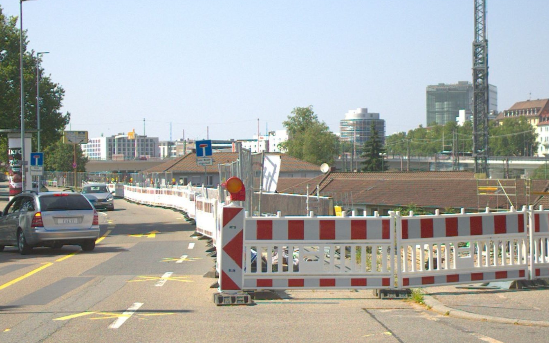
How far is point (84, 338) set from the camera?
13.4m

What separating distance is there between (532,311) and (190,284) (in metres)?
6.31

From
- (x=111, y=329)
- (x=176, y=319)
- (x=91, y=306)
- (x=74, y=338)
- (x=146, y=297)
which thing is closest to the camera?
(x=74, y=338)

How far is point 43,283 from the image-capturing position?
68.0ft

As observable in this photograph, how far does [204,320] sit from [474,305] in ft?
11.0

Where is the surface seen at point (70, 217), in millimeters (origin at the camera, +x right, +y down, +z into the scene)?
(-4442, 1000, 30399)

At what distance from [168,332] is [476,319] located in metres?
3.44

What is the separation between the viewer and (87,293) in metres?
19.1

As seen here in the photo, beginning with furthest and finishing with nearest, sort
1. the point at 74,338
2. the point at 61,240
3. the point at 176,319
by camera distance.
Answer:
the point at 61,240
the point at 176,319
the point at 74,338

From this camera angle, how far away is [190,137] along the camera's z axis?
51.3 m

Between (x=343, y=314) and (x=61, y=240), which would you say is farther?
(x=61, y=240)

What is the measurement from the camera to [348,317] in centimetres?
1543

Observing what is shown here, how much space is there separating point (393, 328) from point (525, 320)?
54.9 inches

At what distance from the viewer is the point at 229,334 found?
44.9 ft

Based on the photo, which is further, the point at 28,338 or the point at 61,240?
the point at 61,240

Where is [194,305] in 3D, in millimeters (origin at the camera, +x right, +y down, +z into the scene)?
(-972, 1607, 16937)

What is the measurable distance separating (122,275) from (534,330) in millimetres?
9805

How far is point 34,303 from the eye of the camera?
17.7 meters

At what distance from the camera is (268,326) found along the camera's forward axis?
14.5m

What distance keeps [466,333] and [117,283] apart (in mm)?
8130

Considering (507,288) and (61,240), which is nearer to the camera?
(507,288)

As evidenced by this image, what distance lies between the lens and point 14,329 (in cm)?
1432

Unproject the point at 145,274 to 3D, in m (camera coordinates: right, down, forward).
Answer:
(-2.08, 1.64, 22.45)
